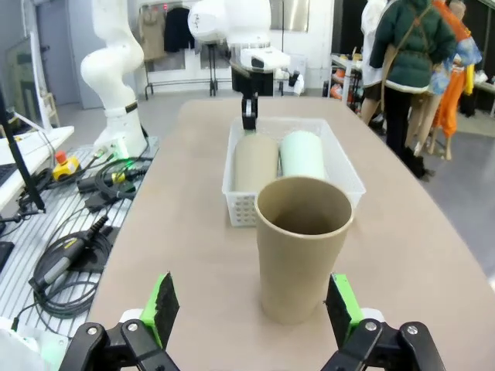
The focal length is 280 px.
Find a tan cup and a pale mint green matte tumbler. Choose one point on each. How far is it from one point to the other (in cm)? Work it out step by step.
Tan cup: at (303, 212), depth ≈ 28.6 cm
Pale mint green matte tumbler: at (302, 148), depth ≈ 47.4 cm
Offset in the image plane ≈ 10.5 cm
Depth offset = 47.4 - 28.6 = 18.8 cm
Distance = √(offset in the image plane² + depth offset²) = √(10.5² + 18.8²) = 21.5 cm
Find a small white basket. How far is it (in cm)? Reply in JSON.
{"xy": [341, 174], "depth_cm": 48.7}
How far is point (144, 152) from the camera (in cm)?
90.6
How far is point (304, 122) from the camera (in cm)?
60.6
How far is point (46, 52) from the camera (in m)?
3.168
